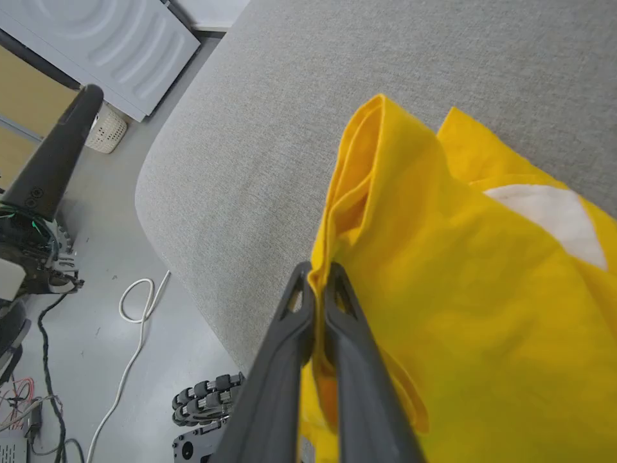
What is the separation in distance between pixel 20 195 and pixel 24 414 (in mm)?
1541

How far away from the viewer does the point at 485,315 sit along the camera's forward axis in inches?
4.56

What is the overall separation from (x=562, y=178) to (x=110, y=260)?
5.043 feet

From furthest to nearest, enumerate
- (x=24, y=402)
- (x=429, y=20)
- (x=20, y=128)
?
(x=20, y=128)
(x=24, y=402)
(x=429, y=20)

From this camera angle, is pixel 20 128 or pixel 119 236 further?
pixel 20 128

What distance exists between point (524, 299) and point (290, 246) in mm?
155

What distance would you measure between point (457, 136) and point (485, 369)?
0.375 ft

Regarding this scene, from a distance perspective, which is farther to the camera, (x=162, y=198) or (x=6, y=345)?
(x=162, y=198)

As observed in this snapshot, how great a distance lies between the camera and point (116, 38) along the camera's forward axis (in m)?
1.290

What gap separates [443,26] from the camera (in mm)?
227

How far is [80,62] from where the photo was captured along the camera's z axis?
126.8 cm

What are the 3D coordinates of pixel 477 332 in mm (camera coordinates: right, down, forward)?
(63, 38, 116)

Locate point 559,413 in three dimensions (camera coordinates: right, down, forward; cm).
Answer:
(8.9, 6.5, 10.7)

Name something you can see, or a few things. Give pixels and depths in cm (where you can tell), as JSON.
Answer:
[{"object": "white cable", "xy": [141, 336]}, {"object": "garment", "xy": [487, 308], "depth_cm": 11.6}, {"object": "white appliance", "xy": [95, 45], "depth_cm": 126.7}, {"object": "small basket", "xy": [106, 129], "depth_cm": 164.3}]

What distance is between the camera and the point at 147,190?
0.414m

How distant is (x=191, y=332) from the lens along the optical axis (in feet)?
3.053

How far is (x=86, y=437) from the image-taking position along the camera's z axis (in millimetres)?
1000

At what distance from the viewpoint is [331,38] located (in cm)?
29.8
